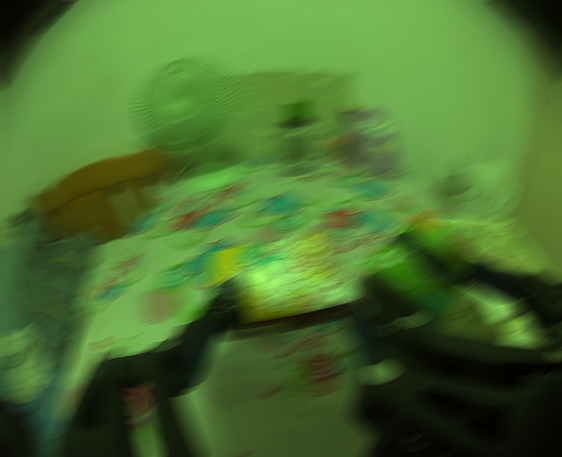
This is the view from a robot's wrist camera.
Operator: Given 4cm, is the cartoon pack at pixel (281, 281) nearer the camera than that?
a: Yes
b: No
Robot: b
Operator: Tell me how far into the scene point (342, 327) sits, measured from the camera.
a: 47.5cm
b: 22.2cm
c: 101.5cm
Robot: b
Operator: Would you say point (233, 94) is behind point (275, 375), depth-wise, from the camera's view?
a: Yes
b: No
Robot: a
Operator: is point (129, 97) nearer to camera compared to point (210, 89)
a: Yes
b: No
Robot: b
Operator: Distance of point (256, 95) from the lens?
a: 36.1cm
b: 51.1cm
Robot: b
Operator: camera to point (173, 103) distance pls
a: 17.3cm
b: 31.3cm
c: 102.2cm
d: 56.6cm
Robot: b
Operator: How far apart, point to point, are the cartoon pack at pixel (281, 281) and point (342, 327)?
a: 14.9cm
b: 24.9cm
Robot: a
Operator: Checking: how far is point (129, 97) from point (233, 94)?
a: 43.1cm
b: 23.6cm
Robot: a
